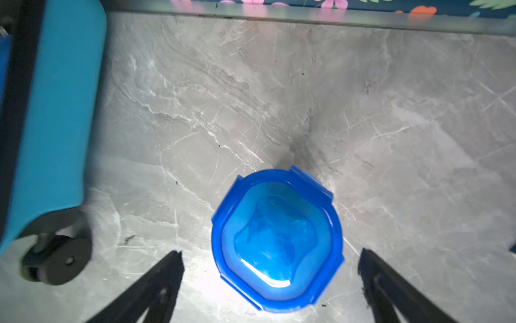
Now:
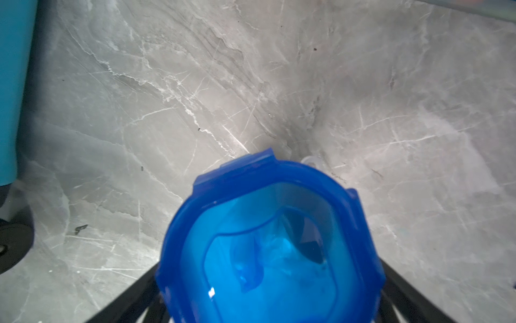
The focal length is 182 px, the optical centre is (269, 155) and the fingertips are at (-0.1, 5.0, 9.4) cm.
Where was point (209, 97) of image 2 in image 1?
[225, 120]
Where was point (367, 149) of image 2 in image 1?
[356, 144]
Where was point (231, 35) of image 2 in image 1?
[239, 73]
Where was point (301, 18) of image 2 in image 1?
[290, 53]
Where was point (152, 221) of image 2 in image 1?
[186, 225]
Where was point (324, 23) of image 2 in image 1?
[307, 54]
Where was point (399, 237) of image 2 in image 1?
[395, 215]
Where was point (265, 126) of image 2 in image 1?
[271, 136]
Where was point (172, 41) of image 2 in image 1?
[195, 83]
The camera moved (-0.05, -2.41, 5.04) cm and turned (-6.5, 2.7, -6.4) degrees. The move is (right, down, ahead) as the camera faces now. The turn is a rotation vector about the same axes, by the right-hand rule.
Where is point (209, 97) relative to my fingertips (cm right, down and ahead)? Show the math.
Match in image 1: (225, 120)
Lens distortion: small
With the camera's turn undone = (225, 120) rotated by (6.5, -2.7, 6.4) degrees = (220, 92)
Shift in x = 220 - 209 = 11 px
Pixels from centre = 220 - 269 = -49 px
Depth = (focal length * move right - pixels from centre * move ahead) / shift = (182 * (-0.05) - (-49) * 5.04) / 11 = (-9.1 - (-246.96)) / 11 = 237.86 / 11 = 21.6 cm
Right of the camera: about -7.1 cm
Down from the camera: about -6.5 cm
Offset = (right, down, depth) - fingertips = (-7.1, -6.5, 21.6) - (-0.1, 5.0, 9.4) = (-7.0, -11.5, 12.2) cm
Between the fingers? no
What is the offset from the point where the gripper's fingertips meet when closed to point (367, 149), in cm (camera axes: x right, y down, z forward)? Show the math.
Match in image 1: (356, 144)
Lens distortion: small
With the camera's turn undone = (356, 144) rotated by (6.5, -2.7, 6.4) degrees = (348, 133)
Shift in x = 348 - 367 = -19 px
Pixels from centre = 348 - 269 = 79 px
Depth = (focal length * move right - pixels from centre * move ahead) / shift = (182 * (-0.05) - 79 * 5.04) / (-19) = (-9.1 - 398.16) / (-19) = -407.26 / (-19) = 21.4 cm
Right of the camera = (x - centre x) * depth / focal length = (367 - 269) * 21.4 / 182 = 11.5 cm
Down from the camera = (y - centre y) * depth / focal length = (149 - 155) * 21.4 / 182 = -0.7 cm
Offset = (right, down, depth) - fingertips = (11.5, -0.7, 21.4) - (-0.1, 5.0, 9.4) = (11.6, -5.7, 12.0) cm
Between the fingers? no
